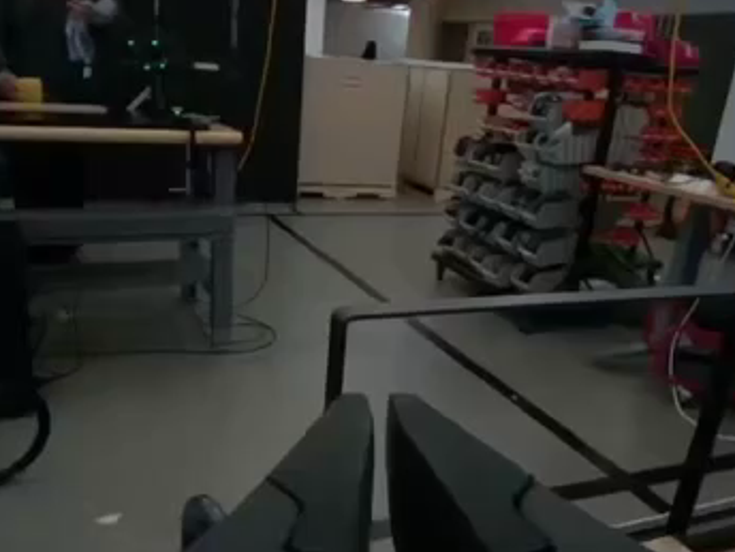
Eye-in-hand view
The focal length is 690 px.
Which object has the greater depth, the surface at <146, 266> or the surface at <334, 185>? The farther one is the surface at <334, 185>.
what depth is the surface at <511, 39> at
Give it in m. 3.56 m or so.
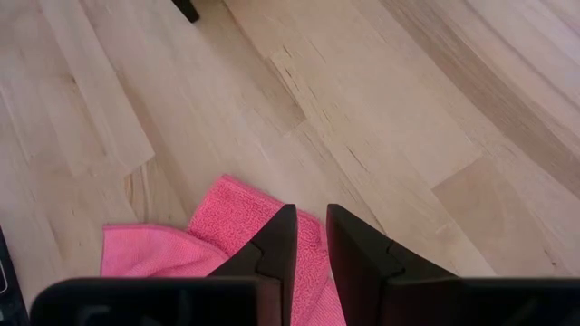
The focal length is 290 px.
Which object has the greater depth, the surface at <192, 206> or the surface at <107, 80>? The farther one is the surface at <107, 80>.
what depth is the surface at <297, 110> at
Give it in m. 0.25 m or so.
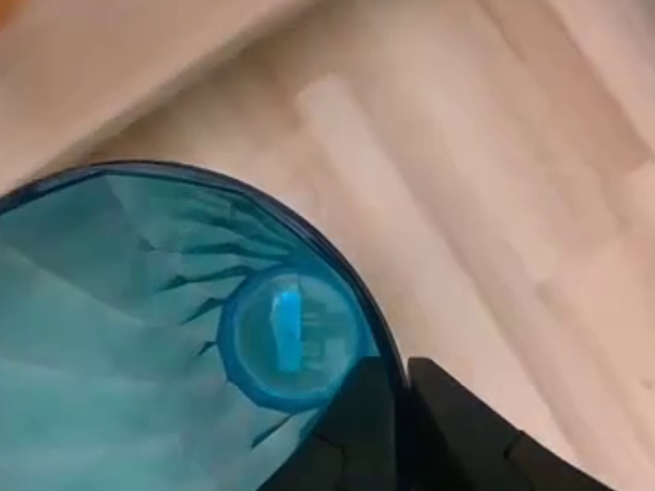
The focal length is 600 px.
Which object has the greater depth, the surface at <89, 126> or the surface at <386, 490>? The farther one is the surface at <89, 126>.
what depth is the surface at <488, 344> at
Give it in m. 0.25 m or so.
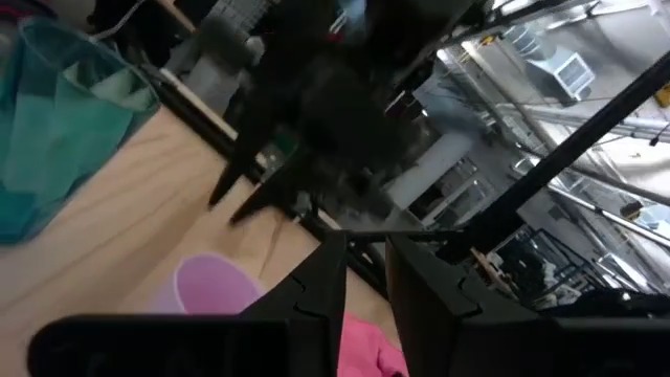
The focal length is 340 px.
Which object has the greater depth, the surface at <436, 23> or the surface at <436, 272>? The farther one is the surface at <436, 23>.
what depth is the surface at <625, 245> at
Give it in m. 4.26 m or so.
